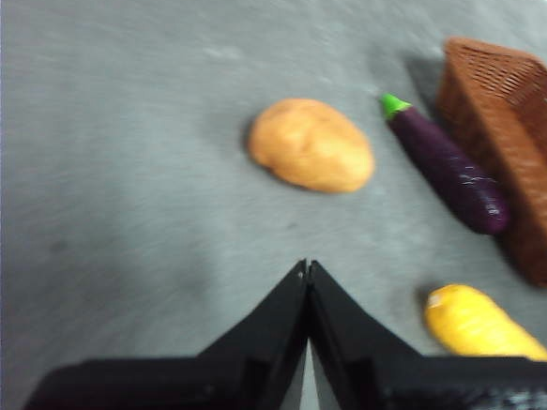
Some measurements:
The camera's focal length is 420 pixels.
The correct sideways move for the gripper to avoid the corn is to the left.
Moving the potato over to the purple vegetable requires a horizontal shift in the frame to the right.
